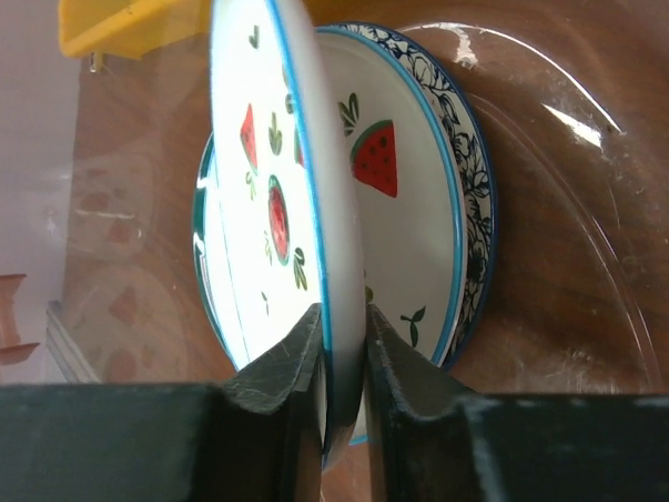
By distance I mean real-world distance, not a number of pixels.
how far apart the spot at (x=297, y=499) and the spot at (x=194, y=50)
No need to be exact.
Roughly 39 centimetres in a straight line.
I'd like to know the distance between the spot at (x=84, y=80) and the spot at (x=260, y=186). No need to be exact.
Just about 48 centimetres.
How far from the camera would you say the spot at (x=84, y=80) is? No need to be exact.
Around 55 centimetres.
Is the spot at (x=297, y=499) set back farther from the camera than the spot at (x=194, y=50)? (Y/N)
N
Work out how far the spot at (x=260, y=186) is from the camera's viewpoint. No need to be exact.
I'd say 21 centimetres.
How far into the scene is the spot at (x=358, y=494), counting from the camera? No need to be exact.
About 27 centimetres.
What distance separates the spot at (x=188, y=122) from the camera? No need to be exact.
Depth: 39 centimetres.
